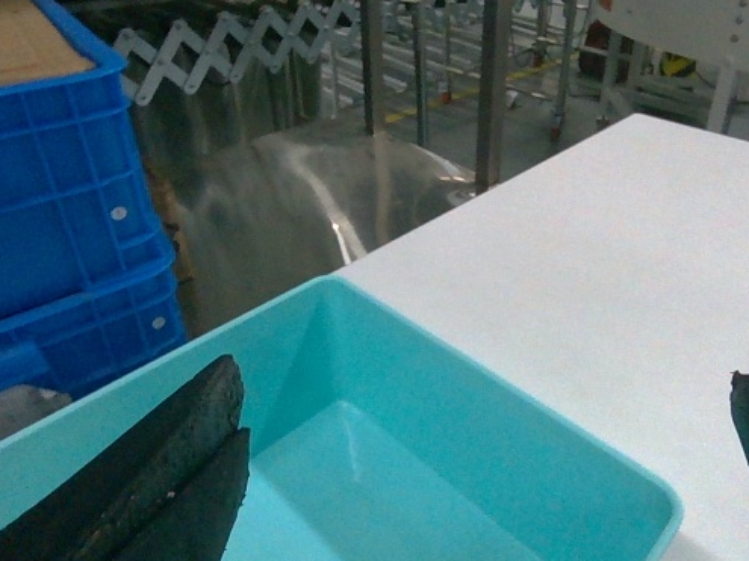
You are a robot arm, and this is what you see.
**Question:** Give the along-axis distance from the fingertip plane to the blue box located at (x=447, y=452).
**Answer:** Around 0.163 meters forward.

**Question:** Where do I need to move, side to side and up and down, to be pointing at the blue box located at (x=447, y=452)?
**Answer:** Approximately 0.005 meters to the left and 0.224 meters down.

